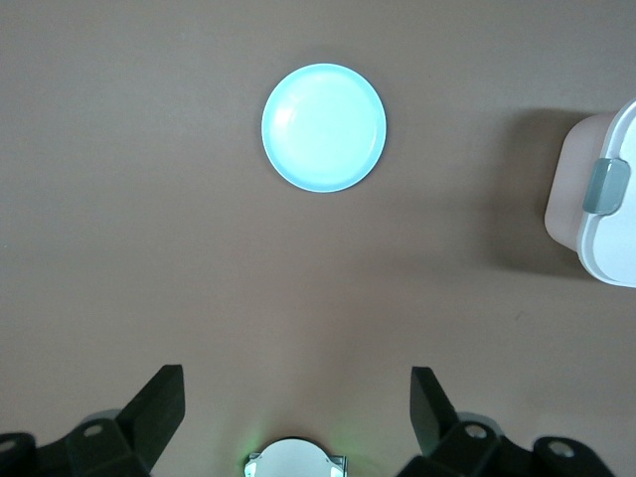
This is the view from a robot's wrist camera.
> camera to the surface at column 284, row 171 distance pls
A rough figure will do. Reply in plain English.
From where the picture was taken, the surface at column 284, row 171 is about 59 centimeters away.
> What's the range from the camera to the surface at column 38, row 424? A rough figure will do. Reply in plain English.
From the viewpoint of this photo, the surface at column 38, row 424 is 73 centimeters away.
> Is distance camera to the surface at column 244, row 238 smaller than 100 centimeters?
Yes
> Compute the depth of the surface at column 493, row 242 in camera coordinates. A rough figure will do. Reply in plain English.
Looking through the camera, the surface at column 493, row 242 is about 63 centimeters away.
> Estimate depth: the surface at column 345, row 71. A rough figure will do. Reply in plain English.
Seen from the camera, the surface at column 345, row 71 lies at a depth of 55 centimeters.
